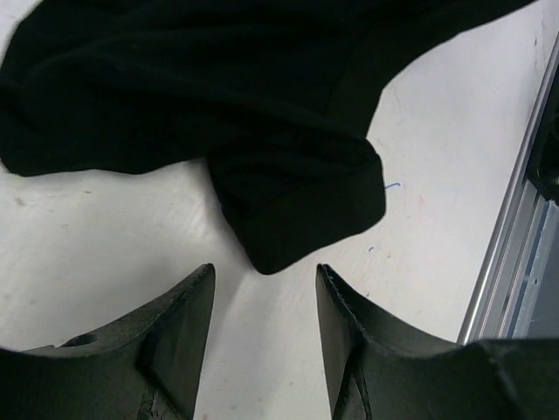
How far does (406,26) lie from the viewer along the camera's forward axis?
219 mm

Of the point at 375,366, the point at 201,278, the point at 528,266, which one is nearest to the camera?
the point at 375,366

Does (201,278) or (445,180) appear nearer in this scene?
(201,278)

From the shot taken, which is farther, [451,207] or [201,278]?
[451,207]

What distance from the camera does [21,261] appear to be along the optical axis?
13.4 centimetres

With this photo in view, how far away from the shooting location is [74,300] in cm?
14.3

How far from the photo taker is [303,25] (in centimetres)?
18.5

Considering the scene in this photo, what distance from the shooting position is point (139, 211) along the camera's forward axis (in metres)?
0.156

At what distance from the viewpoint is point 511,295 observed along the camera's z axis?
320mm

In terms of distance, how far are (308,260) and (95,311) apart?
0.113 m

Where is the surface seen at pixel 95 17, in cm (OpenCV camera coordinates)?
(-8.1, -8.4, 14.4)

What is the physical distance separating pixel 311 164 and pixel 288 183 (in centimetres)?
1.5

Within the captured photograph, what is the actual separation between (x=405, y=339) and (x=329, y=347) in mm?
41

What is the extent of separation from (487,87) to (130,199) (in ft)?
1.012

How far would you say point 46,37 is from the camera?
0.135 m

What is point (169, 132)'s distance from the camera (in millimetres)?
154

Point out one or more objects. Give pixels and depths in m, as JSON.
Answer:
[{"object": "black underwear", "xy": [297, 201], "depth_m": 0.169}]

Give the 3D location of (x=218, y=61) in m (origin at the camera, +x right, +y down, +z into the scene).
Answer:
(-0.033, -0.075, 0.169)
